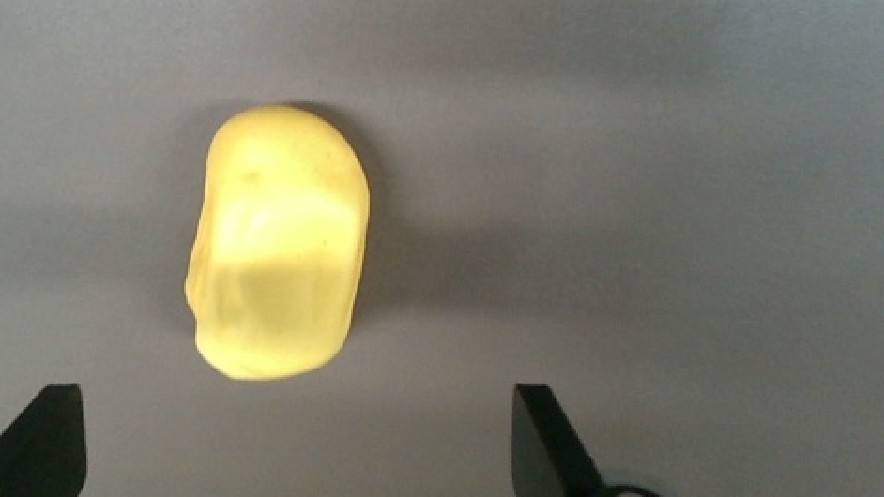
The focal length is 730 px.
Only counting the approach direction, the yellow oblong potato at (x=278, y=244) is forward of the fingertip plane by 5.3 centimetres.
The sideways and vertical offset from the gripper's axis to the yellow oblong potato at (x=278, y=244) is 0.9 centimetres left and 3.2 centimetres up.
